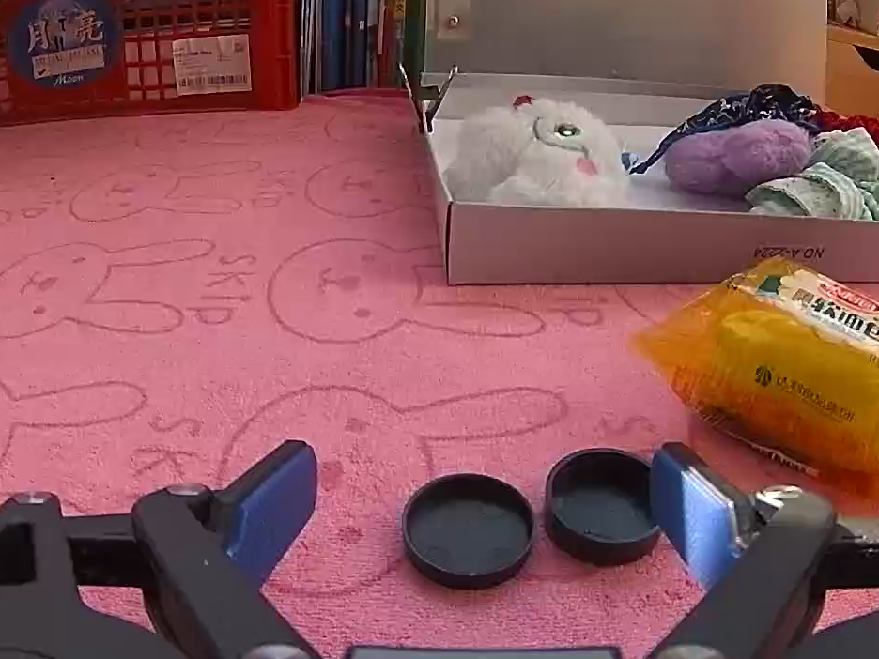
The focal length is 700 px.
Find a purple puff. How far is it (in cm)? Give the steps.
Location: (740, 157)
Opposite edges: (731, 127), (745, 194)
Size in the image = sqrt((745 - 731)^2 + (194 - 127)^2) = 68 px
Actual size: about 3.5 cm
Depth = focal length * actual size / size in the image = 700 * 3.5 / 68 = 36.0 cm
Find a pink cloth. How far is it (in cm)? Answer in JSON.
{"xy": [111, 283], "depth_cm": 26.5}
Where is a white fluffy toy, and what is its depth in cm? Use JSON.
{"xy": [533, 157], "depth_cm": 29.3}
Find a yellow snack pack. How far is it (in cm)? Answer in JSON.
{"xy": [815, 373], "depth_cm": 17.9}
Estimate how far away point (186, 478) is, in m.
0.18
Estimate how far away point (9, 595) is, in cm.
6.1
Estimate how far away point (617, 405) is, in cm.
22.3
